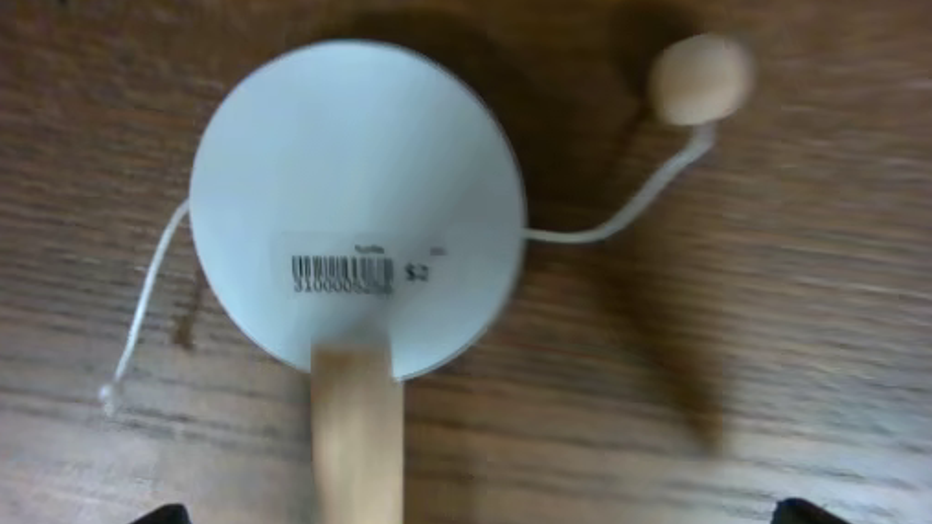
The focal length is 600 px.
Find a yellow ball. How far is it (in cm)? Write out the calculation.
Location: (701, 72)
Endpoints: (701, 35), (701, 122)
Span in pixels = 122 − 35 = 87 px
True span ≈ 1.2 cm
Depth = focal length × true span ÷ span in pixels = 600 × 1.2 ÷ 87 = 8.3 cm
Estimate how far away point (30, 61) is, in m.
0.097
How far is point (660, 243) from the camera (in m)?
0.099
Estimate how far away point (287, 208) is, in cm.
9.1
